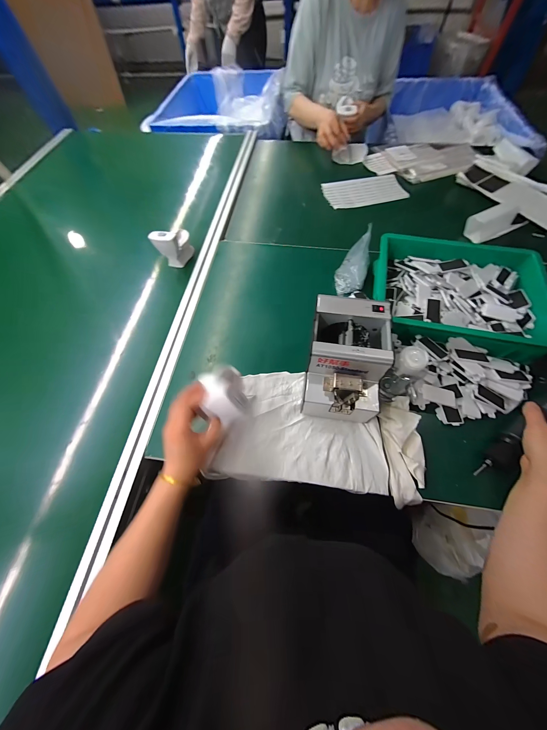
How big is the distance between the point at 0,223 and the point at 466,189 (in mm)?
1588

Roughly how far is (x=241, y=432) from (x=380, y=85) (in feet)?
4.412

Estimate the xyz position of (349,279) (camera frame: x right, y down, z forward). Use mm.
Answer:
(188, -210, 600)

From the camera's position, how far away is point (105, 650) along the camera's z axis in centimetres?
20.4

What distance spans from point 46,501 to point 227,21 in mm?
2698

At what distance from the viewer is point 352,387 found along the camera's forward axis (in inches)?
15.64

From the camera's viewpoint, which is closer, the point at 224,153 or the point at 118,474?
the point at 118,474

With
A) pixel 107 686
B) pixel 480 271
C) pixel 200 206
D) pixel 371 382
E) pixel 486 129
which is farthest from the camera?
pixel 200 206

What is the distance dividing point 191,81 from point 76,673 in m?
2.045

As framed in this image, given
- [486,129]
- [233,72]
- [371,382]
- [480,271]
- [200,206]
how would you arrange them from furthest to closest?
1. [200,206]
2. [233,72]
3. [486,129]
4. [480,271]
5. [371,382]

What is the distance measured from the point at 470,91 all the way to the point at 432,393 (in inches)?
67.38

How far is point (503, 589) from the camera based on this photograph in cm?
33.9

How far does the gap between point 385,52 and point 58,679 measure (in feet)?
5.209

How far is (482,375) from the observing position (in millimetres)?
457

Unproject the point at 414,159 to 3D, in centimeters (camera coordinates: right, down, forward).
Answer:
(47.7, -69.2, 82.2)

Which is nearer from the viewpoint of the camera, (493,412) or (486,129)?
(493,412)

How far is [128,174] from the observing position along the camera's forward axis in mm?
1855

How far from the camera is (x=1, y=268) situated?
36.16 inches

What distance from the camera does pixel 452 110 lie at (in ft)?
3.876

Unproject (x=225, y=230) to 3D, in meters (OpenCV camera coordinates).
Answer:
(-0.145, -0.407, 0.737)

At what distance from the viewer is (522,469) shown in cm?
39.2

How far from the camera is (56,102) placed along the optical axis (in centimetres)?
125.2

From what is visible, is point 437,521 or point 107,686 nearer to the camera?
point 107,686
